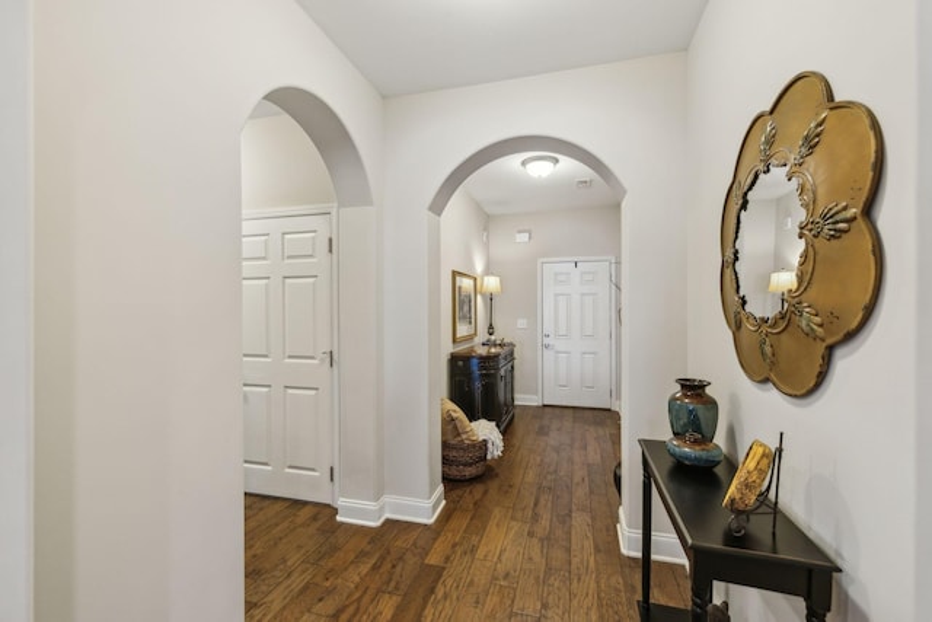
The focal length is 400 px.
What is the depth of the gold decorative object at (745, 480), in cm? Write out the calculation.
Edge pixels: (764, 442), (732, 511)
Physical span ~ 19.3 cm
Span in the image = sqrt((764 - 732)**2 + (511 - 442)**2) = 76 px
Distance from the camera = focal length * physical span / span in the image = 400 * 19.3 / 76 = 101.6 cm
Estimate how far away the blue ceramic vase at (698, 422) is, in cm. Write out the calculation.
Edge pixels: (694, 378), (694, 467)
Physical span ~ 32.8 cm
Span in the image = 467 - 378 = 89 px
Distance from the camera = focal length * physical span / span in the image = 400 * 32.8 / 89 = 147.4 cm
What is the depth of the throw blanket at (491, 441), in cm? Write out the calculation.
Edge pixels: (481, 418), (499, 457)
Physical span ~ 36.9 cm
Span in the image = sqrt((499 - 481)**2 + (457 - 418)**2) = 43 px
Distance from the camera = focal length * physical span / span in the image = 400 * 36.9 / 43 = 343.3 cm
